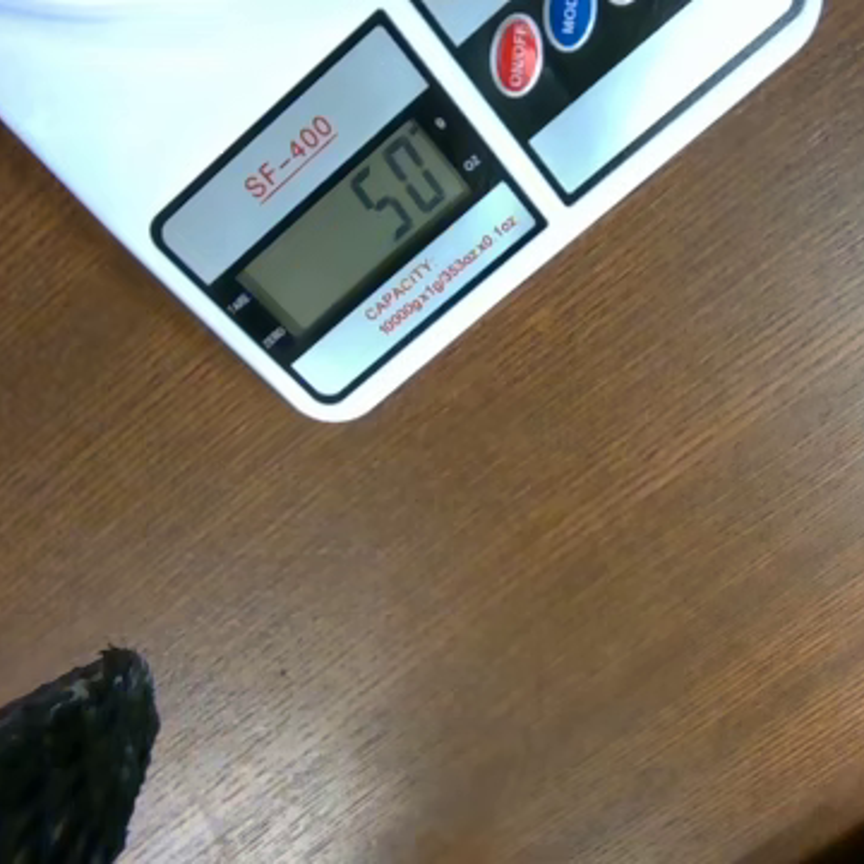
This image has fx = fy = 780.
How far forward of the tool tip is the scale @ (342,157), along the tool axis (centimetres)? 10.4 centimeters along the approach axis.
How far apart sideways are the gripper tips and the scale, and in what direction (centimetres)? Looks like 4.0 centimeters left.
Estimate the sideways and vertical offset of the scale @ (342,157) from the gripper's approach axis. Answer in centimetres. You'd move 4.0 centimeters left and 5.2 centimeters up.
